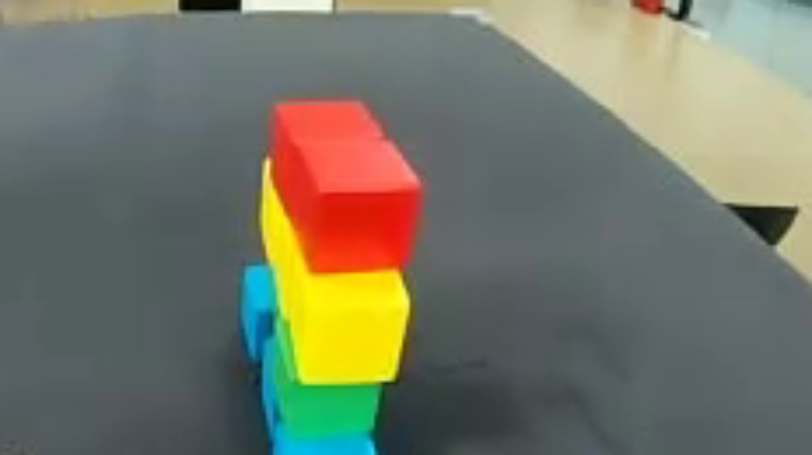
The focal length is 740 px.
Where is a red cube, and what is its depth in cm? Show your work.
Pixel: (348, 190)
Edges: (348, 141), (348, 271)
Size in the image = 271 - 141 = 130 px
Real size ≈ 3.9 cm
Depth = focal length × real size / size in the image = 740 × 3.9 / 130 = 22.2 cm
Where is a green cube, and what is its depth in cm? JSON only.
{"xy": [316, 411], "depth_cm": 22.8}
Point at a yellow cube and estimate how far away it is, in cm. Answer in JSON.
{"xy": [348, 316], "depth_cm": 20.8}
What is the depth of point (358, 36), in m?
0.698
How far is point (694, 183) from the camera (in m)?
0.493
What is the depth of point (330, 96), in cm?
56.4
